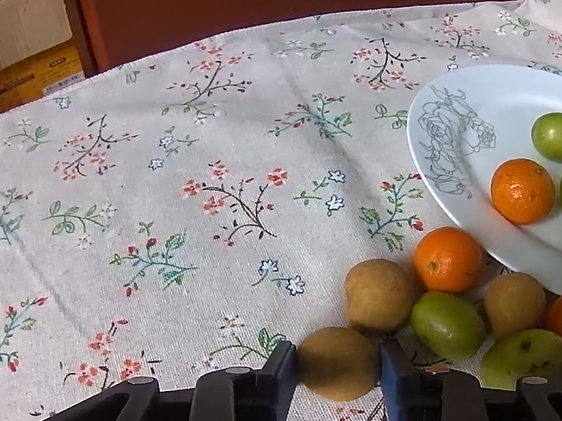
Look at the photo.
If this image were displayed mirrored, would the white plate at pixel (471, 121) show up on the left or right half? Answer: left
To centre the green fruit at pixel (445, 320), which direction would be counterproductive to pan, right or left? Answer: left
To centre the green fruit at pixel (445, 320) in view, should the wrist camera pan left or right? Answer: right
